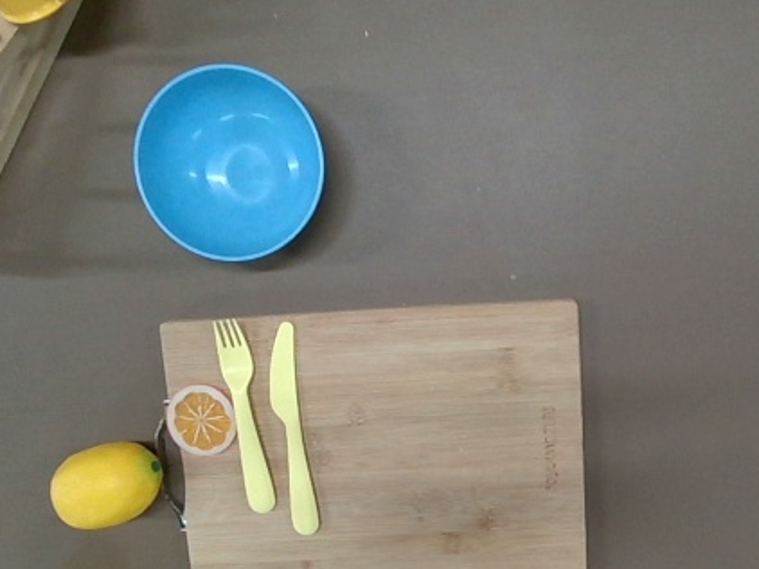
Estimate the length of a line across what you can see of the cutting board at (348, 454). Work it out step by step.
Actual size ≈ 32.3 cm
Endpoints: (182, 462), (581, 443)
Size in the image = √((581 - 182)² + (462 - 443)²) = 399 px
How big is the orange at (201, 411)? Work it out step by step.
Actual size ≈ 5.6 cm
Endpoints: (201, 386), (201, 454)
Size in the image = 454 - 386 = 68 px
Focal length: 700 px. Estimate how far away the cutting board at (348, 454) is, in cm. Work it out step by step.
Depth = focal length × actual size / size in the image = 700 × 32.3 / 399 = 56.7 cm
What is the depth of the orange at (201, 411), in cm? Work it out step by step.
Depth = focal length × actual size / size in the image = 700 × 5.6 / 68 = 57.6 cm
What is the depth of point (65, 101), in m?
0.538
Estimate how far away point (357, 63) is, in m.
0.531
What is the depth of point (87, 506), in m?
0.527
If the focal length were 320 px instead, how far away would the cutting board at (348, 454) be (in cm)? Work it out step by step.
Depth = focal length × actual size / size in the image = 320 × 32.3 / 399 = 25.9 cm
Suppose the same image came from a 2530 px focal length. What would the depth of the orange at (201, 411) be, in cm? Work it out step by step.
Depth = focal length × actual size / size in the image = 2530 × 5.6 / 68 = 208.4 cm
